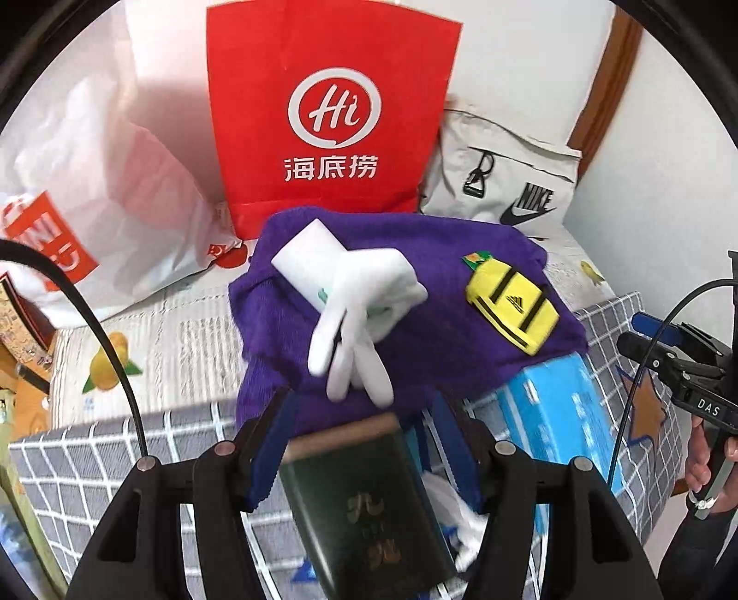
distance from pixel x=592, y=203 to pixel x=398, y=298? [metres] Digits only. 0.667
depth from camera for pixel x=592, y=203
[metres] Digits only. 0.494
How far back from the lens is pixel x=395, y=564? [metres] Digits only. 0.115
please estimate depth for pixel x=598, y=222
[metres] Digits only. 0.492
Quick one: pixel x=451, y=482 nearer the lens than pixel x=526, y=291? yes
